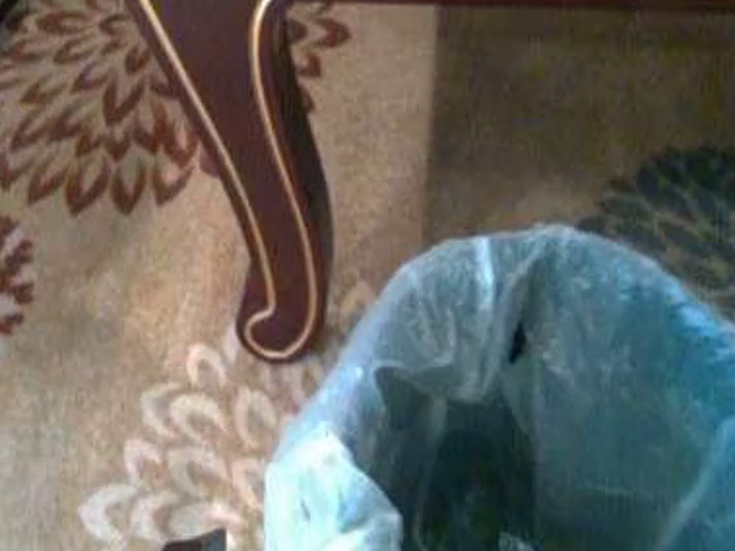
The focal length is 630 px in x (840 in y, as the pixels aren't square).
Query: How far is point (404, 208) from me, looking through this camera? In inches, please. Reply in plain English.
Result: It's about 28.6 in away.
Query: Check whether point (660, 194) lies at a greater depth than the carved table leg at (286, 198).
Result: yep
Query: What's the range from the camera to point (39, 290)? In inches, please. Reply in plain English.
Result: Close to 26.9 in.
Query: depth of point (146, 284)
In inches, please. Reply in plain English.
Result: Looks like 26.9 in.
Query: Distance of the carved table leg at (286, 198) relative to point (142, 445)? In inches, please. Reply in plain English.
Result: Around 8.9 in, point to point.
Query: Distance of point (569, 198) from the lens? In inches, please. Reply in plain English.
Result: I'd say 28.1 in.
